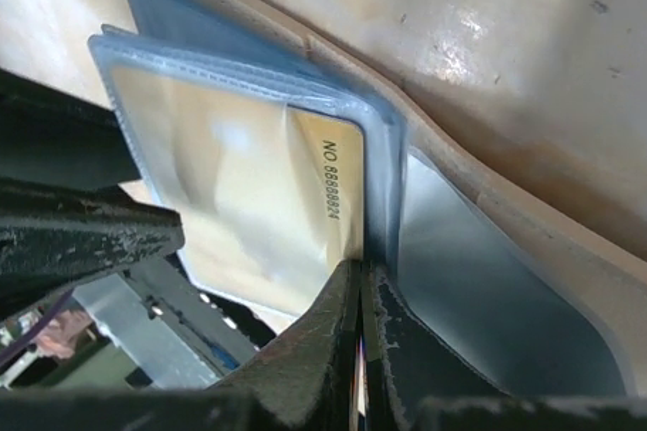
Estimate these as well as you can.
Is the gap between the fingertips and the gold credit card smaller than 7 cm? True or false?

True.

